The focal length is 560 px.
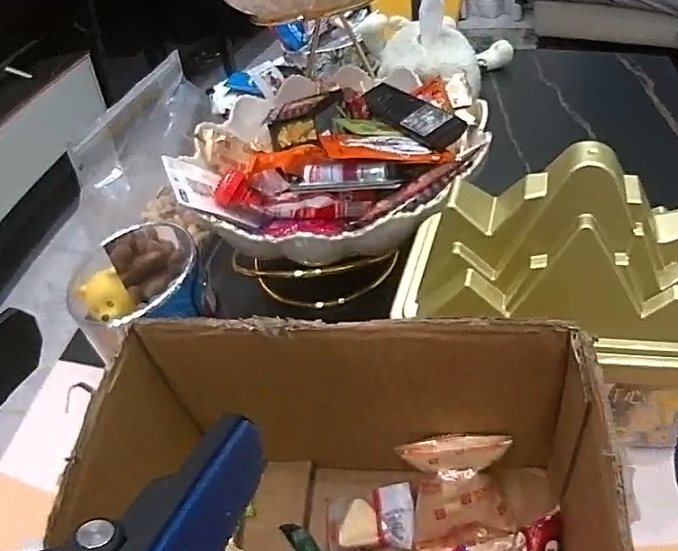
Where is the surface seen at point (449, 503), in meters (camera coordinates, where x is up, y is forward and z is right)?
(-0.126, 0.284, 0.056)

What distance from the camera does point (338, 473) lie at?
0.356 m

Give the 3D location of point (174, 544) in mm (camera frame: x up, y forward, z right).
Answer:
(-44, 84, -30)

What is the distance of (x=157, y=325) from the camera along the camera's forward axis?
28.6 cm

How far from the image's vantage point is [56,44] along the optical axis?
1.564 meters

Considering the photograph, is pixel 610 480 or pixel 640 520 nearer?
pixel 610 480

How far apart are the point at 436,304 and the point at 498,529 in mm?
134

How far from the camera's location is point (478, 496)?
0.923ft

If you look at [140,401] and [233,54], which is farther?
[233,54]

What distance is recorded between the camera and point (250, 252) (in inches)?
16.71

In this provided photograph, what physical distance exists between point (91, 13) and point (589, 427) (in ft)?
5.674

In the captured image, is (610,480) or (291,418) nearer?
(610,480)

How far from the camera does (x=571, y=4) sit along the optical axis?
4.819 feet

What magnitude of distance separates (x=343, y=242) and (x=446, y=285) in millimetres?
110

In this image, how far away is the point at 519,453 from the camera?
315 millimetres

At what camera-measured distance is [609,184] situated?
252 millimetres

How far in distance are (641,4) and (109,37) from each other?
1669mm

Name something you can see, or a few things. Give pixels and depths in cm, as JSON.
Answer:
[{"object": "two-tier shell-shaped bowl stand", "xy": [316, 241], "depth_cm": 38.9}, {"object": "gold tin", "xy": [570, 231], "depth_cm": 26.6}, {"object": "open cardboard box", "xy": [370, 375], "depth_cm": 28.1}]
